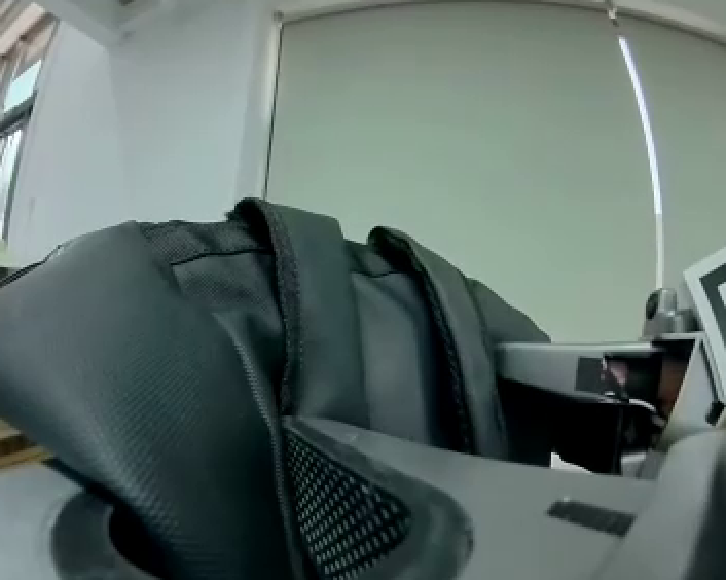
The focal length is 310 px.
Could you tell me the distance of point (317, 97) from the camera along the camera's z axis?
132.9 cm

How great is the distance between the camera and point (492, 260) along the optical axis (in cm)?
126.5

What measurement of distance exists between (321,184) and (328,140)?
0.208 m

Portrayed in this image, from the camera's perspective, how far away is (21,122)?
6.026 ft

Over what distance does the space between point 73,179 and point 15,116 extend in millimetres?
2616

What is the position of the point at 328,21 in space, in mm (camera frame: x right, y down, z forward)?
(-77, -1381, 1308)

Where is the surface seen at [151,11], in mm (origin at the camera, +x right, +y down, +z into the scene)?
(-1108, -1704, 1138)

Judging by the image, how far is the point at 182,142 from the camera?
1199 mm

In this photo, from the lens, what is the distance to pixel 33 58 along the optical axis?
1.963 meters

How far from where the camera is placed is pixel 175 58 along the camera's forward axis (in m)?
1.208

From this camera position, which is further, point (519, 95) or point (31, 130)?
point (31, 130)

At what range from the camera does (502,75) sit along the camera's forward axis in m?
1.230

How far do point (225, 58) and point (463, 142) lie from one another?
1.168 metres

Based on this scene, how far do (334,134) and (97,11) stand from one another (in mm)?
1754

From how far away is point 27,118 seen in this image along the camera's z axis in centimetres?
180.0

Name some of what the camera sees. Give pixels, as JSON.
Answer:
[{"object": "pinched black cloth", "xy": [212, 365]}]

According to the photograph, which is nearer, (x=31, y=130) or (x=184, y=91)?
(x=184, y=91)
